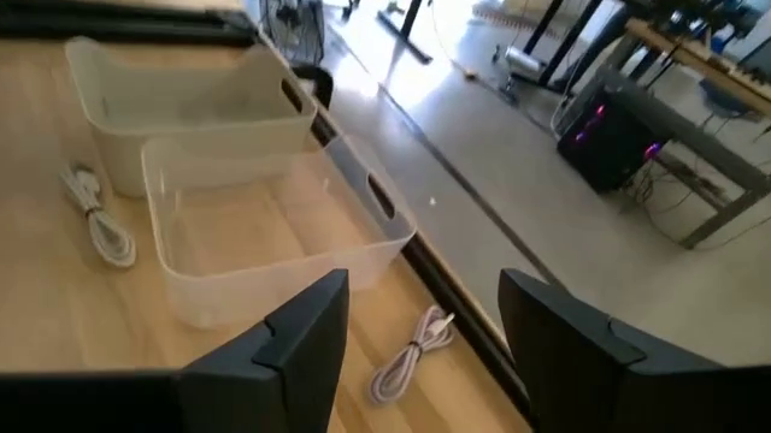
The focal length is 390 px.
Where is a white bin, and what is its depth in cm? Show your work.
Location: (142, 102)
Edge pixels: (90, 122), (284, 64)
Apparent span = √((284 − 90)² + (122 − 64)²) = 202 px
Physical span ≈ 20.2 cm
Distance from the camera = focal length × physical span ÷ apparent span = 390 × 20.2 ÷ 202 = 39.0 cm
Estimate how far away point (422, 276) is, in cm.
40.1
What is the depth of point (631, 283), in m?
2.02
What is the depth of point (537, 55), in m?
3.40
